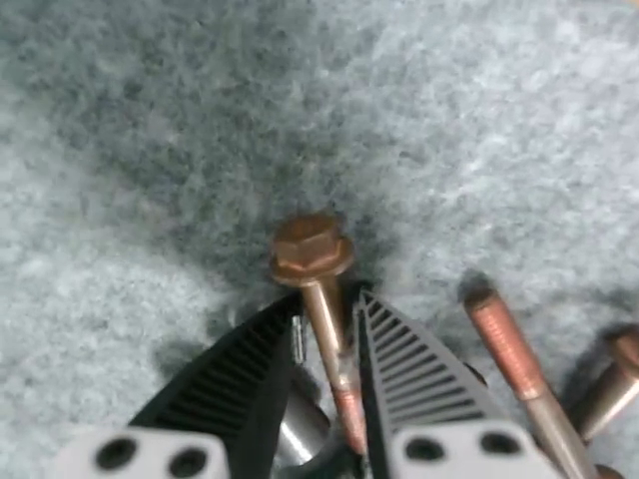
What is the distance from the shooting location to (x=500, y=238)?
11.1 centimetres

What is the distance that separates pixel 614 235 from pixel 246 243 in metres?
0.090

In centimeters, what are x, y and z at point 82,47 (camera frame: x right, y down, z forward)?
(-5.0, -4.0, 9.5)

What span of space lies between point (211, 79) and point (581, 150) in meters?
0.084

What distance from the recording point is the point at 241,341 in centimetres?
10.6

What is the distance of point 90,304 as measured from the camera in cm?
11.6

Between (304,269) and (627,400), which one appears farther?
(627,400)

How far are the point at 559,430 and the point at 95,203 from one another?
0.129m

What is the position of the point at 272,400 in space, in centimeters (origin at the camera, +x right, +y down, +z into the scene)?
(-1.1, 3.7, 10.4)

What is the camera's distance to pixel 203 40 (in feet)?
0.311

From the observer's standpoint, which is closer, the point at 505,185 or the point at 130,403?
the point at 505,185

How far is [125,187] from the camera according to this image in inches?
4.16

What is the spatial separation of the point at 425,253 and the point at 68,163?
8.7 cm

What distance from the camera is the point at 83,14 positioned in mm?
93

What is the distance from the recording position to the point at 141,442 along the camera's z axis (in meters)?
0.075

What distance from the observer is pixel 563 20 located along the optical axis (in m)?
0.094

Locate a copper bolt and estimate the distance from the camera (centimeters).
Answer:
[312,248], 10.0 centimeters
